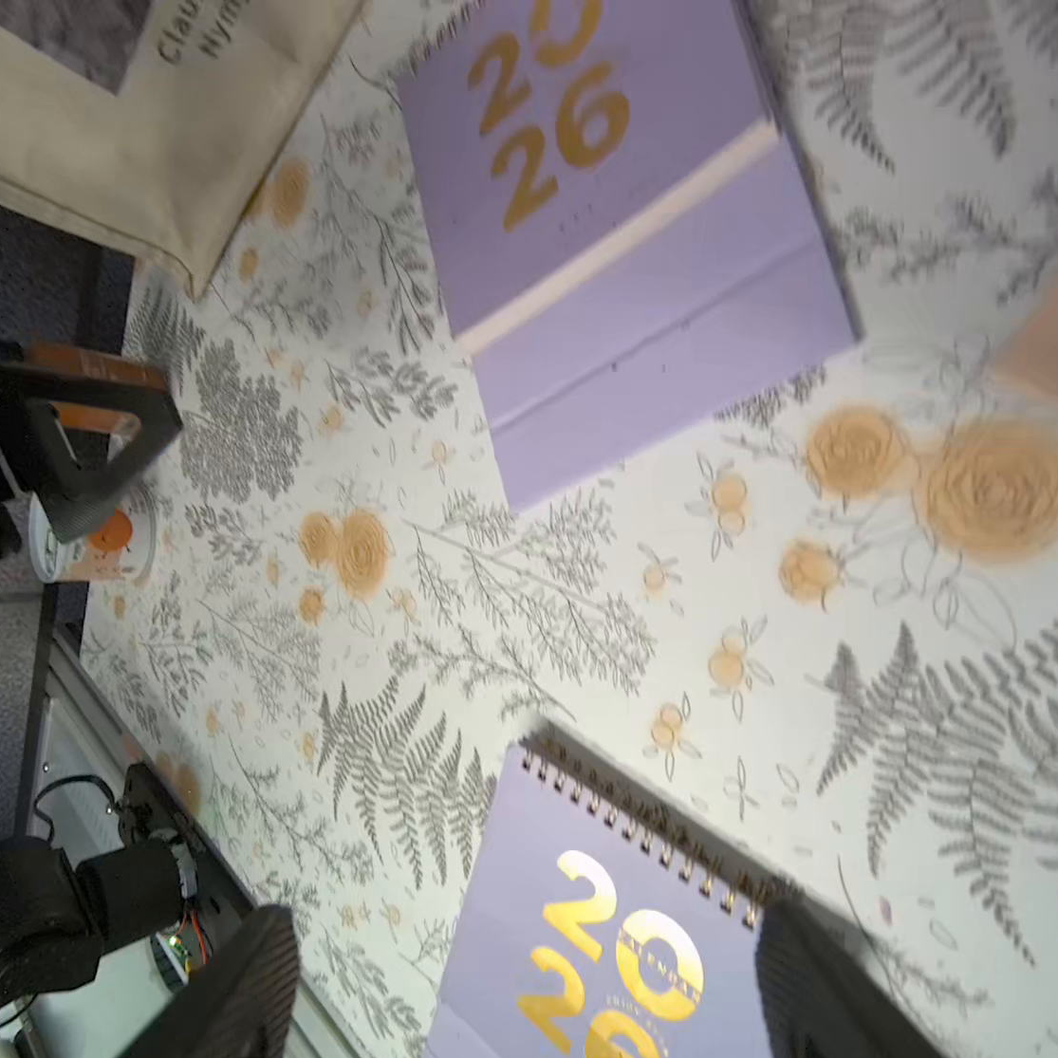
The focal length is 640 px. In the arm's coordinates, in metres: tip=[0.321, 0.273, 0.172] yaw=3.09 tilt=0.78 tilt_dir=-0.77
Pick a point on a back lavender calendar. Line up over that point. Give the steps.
Back lavender calendar: pixel (601, 1030)
Spot straight below the gripper: (797, 735)
Gap right in the image ≈ -0.075 m
Gap up in the image ≈ -0.122 m
Image right, in the arm's axes = (cos(yaw), sin(yaw)) = (cos(3.09), sin(3.09)) = (-0.999, 0.052)
Image up, in the arm's axes = (-sin(yaw), cos(yaw)) = (-0.052, -0.999)
Move = gap right · image right + gap up · image up = -0.075 · (-0.999, 0.052) + (-0.122) · (-0.052, -0.999) = (0.081, 0.118) m
Goal = tip + move = (0.321, 0.273) + (0.081, 0.118) = (0.402, 0.391) m
Length of the move = √(0.081² + 0.118²) = 0.143 m
Lined up before the move (within 0.02 m)? 0.143 ≥ 0.02, so no
